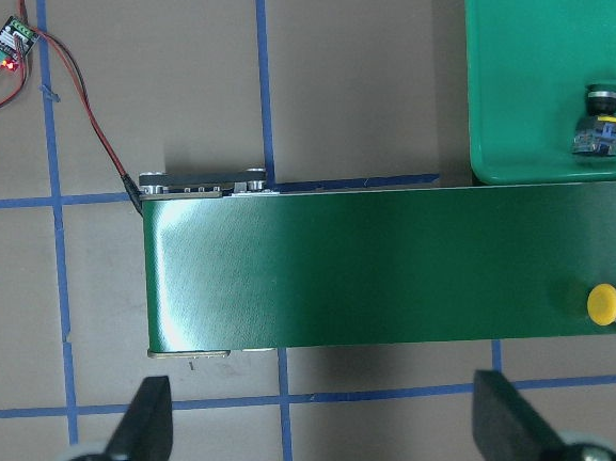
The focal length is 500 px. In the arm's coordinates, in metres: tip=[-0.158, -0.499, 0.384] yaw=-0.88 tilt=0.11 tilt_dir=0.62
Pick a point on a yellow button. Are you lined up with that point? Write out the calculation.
Yellow button: pixel (598, 312)
Where the gripper would land: (293, 267)
Gap right in the image ≈ 0.288 m
Gap up in the image ≈ -0.047 m
Image right, in the arm's axes = (cos(yaw), sin(yaw)) = (cos(-0.88), sin(-0.88)) = (0.637, -0.771)
Image up, in the arm's axes = (-sin(yaw), cos(yaw)) = (0.771, 0.637)
Move = gap right · image right + gap up · image up = 0.288 · (0.637, -0.771) + (-0.047) · (0.771, 0.637) = (0.147, -0.252) m
Target = tip + move = (-0.158, -0.499) + (0.147, -0.252) = (-0.011, -0.751) m
Distance to move = √(0.147² + (-0.252)²) = 0.292 m
Lined up (within 0.02 m)? 0.292 ≥ 0.02, so no
